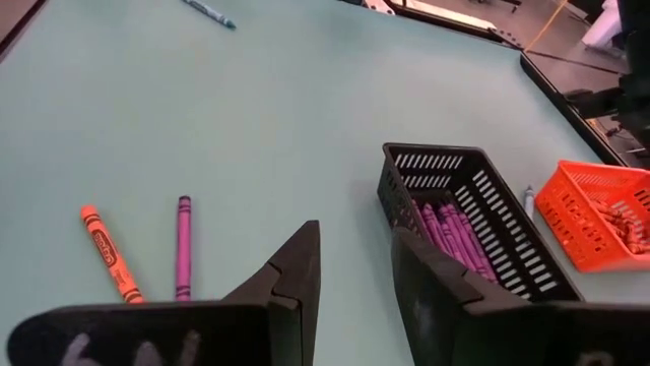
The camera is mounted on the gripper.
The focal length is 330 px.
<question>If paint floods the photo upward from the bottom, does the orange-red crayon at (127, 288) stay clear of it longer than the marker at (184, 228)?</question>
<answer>no</answer>
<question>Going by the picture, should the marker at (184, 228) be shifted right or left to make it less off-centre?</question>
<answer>right</answer>
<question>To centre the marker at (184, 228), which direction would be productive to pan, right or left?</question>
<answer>left</answer>
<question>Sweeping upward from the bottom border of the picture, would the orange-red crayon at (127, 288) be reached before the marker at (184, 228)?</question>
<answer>yes</answer>
